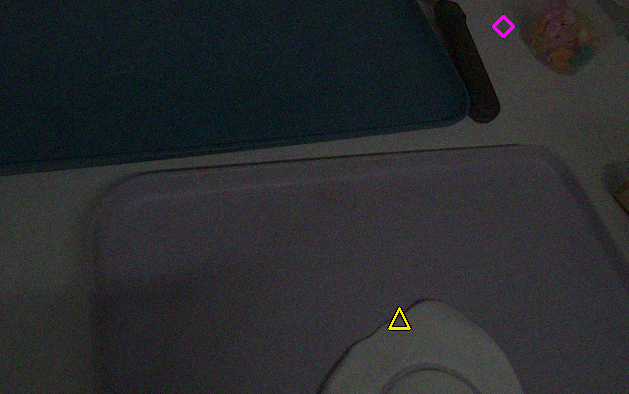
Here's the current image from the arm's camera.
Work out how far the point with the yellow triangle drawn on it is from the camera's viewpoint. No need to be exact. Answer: Somewhere near 23 cm.
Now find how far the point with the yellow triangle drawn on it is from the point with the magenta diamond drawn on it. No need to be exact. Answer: I'd say 38 cm.
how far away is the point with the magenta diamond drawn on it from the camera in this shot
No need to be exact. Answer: The camera is 46 cm from the point with the magenta diamond drawn on it.
